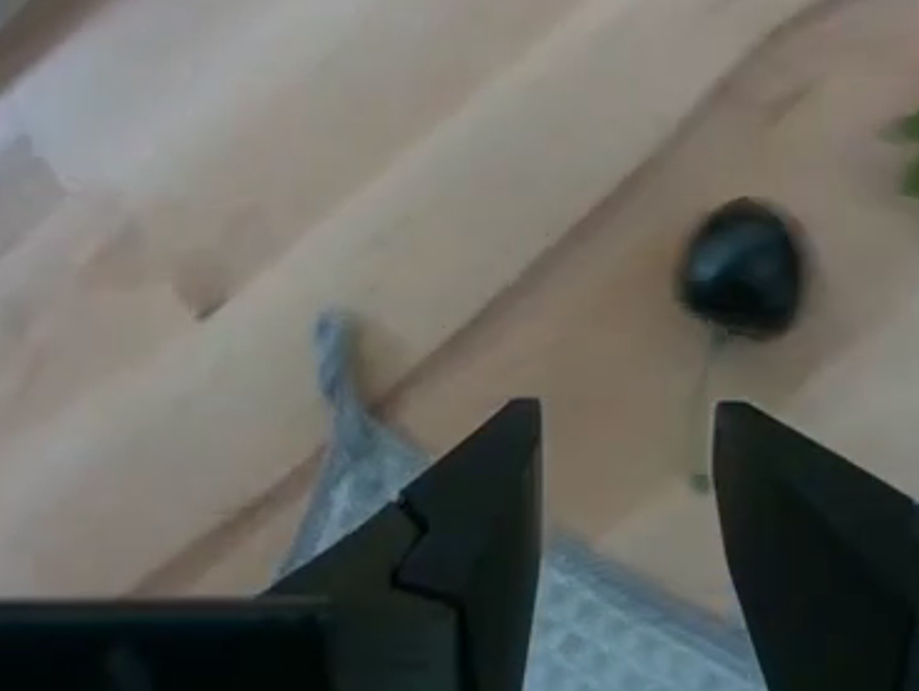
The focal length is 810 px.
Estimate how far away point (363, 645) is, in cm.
3.8
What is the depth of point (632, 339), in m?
0.163
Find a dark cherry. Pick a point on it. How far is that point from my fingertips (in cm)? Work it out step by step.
Where the fingertips would meet: pixel (630, 434), depth ≈ 11.0 cm
Dark cherry: pixel (738, 277), depth ≈ 14.6 cm
Forward = object depth - fingertip depth = 14.6 - 11.0 = 3.6 cm
Right of the fingertips ≈ 2.3 cm
Down from the fingertips ≈ -2.2 cm
Straight-line distance = √(forward² + right² + down²) = √(3.6² + 2.3² + (-2.2)²) = 4.8 cm
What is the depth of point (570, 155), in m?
0.169
